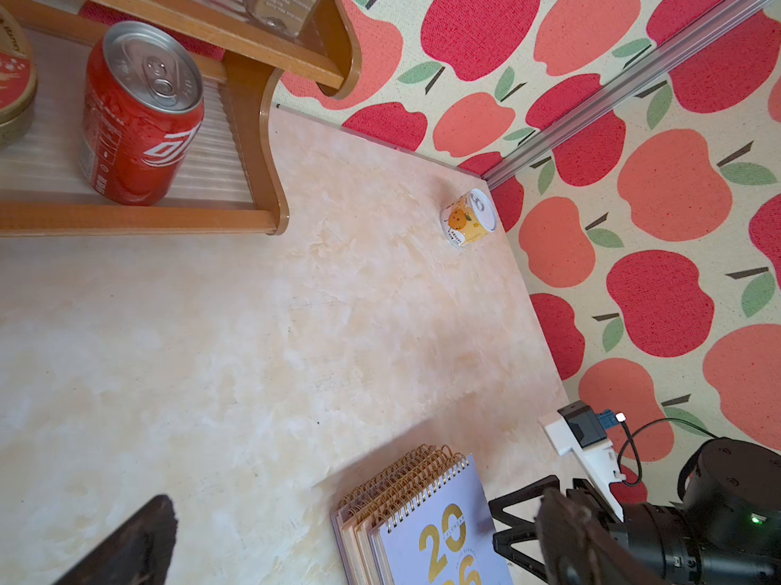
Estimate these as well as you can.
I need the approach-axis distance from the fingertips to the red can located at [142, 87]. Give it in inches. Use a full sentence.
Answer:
The fingertips would draw level with the red can located at [142, 87] after a forward move of 6.8 in.
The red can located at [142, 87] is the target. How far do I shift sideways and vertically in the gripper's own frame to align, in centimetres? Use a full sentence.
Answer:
The alignment correction needed for the red can located at [142, 87] in the gripper frame is 12.0 cm to the left and 10.2 cm up.
